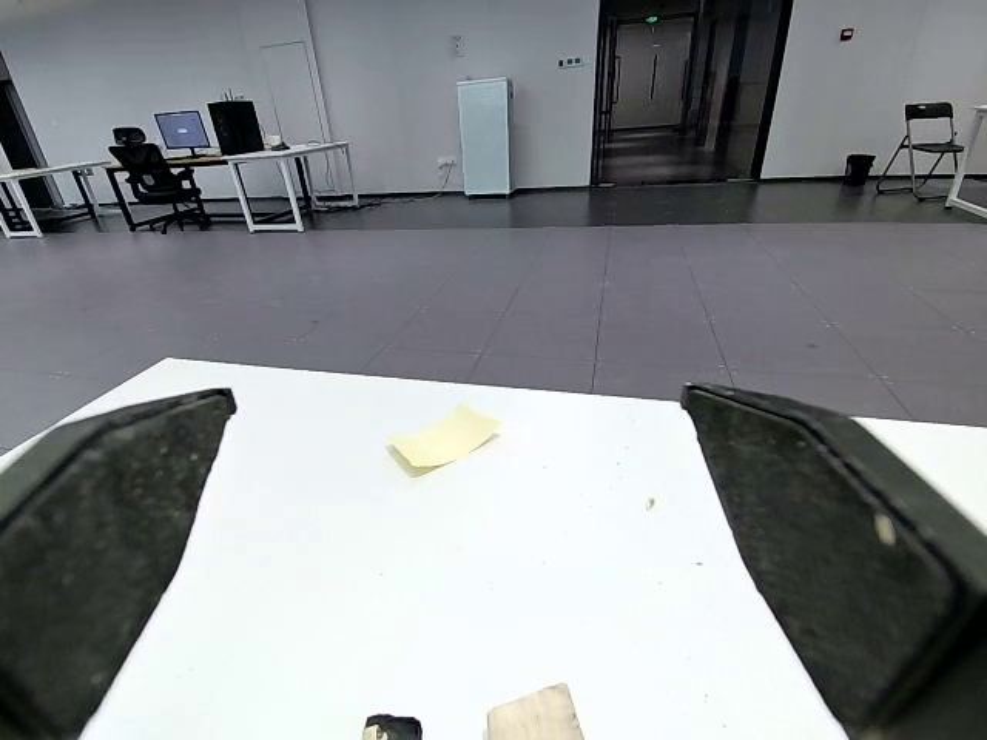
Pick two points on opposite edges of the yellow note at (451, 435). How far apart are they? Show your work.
Actual size ≈ 8.7 cm
Edge pixels: (405, 458), (489, 418)
Size in pixels = √((489 - 405)² + (458 - 418)²) = 93 px
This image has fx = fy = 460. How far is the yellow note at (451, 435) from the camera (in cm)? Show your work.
Distance from the camera = focal length × actual size / size in pixels = 460 × 8.7 / 93 = 43.0 cm
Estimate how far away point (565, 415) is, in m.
0.434
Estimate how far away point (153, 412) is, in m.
0.076
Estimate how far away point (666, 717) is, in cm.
20.9
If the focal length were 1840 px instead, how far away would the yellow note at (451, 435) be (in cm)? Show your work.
Distance from the camera = focal length × actual size / size in pixels = 1840 × 8.7 / 93 = 172.1 cm
